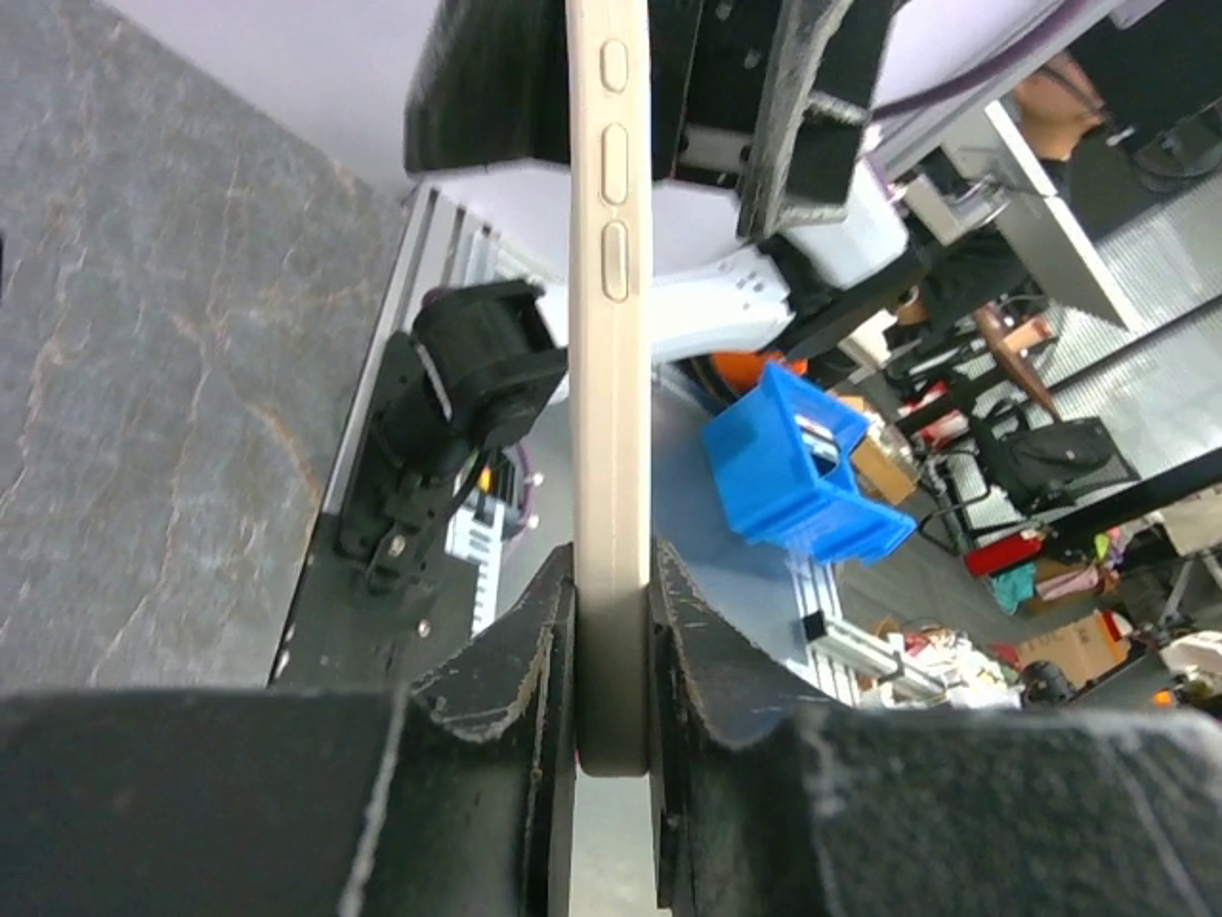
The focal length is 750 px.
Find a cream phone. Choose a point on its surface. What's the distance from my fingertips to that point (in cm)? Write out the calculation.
Where the fingertips would meet: pixel (613, 555), depth ≈ 14.9 cm
Cream phone: pixel (608, 29), depth ≈ 11.7 cm
Ahead = object depth - fingertip depth = 11.7 - 14.9 = -3.2 cm
Right of the fingertips ≈ -0.1 cm
Down from the fingertips ≈ -8.6 cm
Distance = √(ahead² + right² + down²) = √((-3.2)² + (-0.1)² + (-8.6)²) = 9.2 cm
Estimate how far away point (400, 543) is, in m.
0.462
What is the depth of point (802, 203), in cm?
18.8
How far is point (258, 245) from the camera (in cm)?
51.8
